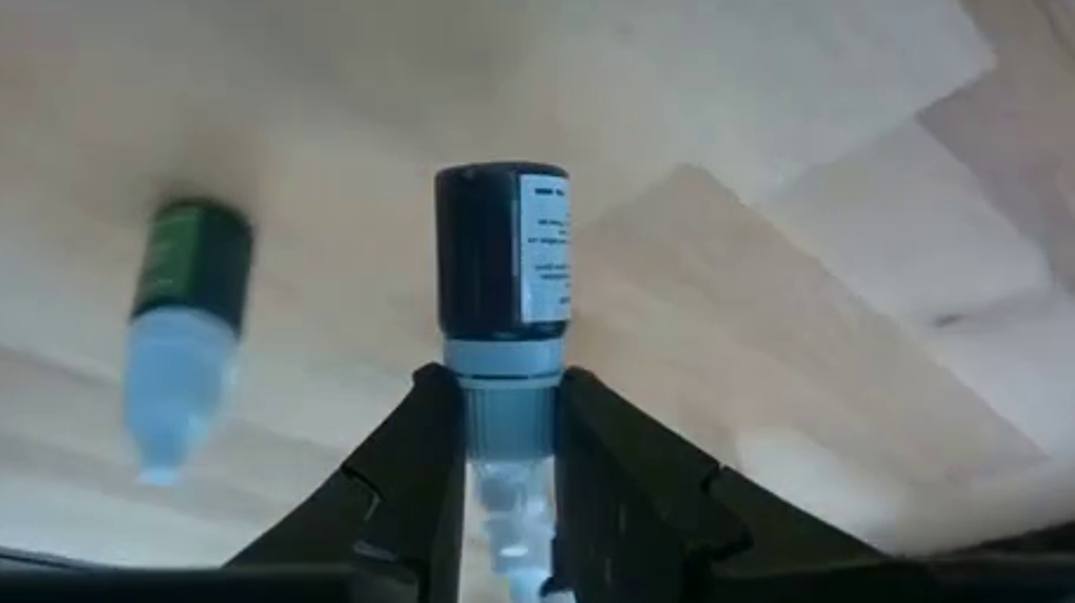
Q1. how big is the green-labelled bottle at (182, 309) lengthwise
Answer in a sentence.
A1. A ruler laid along the green-labelled bottle at (182, 309) would read about 0.049 m.

Q2. As seen in the photo, which lies farther from the camera: the green-labelled bottle at (182, 309) or the dark bottle at (500, 250)? Answer in a sentence.
A2. Comparing the green-labelled bottle at (182, 309) with the dark bottle at (500, 250), the object at greater depth is the green-labelled bottle.

Q3. the green-labelled bottle at (182, 309), width
Answer in a sentence.
A3. The real-world width of the green-labelled bottle at (182, 309) is close to 0.017 m.

Q4. Measure the dark bottle at (500, 250) to the green-labelled bottle at (182, 309), straight line. Answer in a sentence.
A4. The Euclidean distance from the dark bottle at (500, 250) to the green-labelled bottle at (182, 309) measures 0.055 m.

